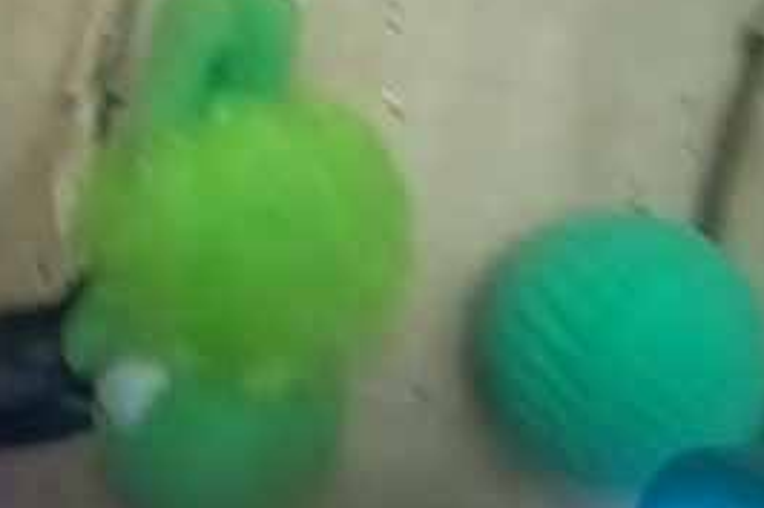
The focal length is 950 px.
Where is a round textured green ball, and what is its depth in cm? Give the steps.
Location: (624, 331)
Edge pixels: (493, 398), (753, 291)
Span in pixels = √((753 - 493)² + (398 - 291)²) = 281 px
Physical span ≈ 4.0 cm
Depth = focal length · physical span / span in pixels = 950 · 4.0 / 281 = 13.5 cm
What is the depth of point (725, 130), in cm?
15.6
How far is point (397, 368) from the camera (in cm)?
15.1
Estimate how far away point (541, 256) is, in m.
0.141
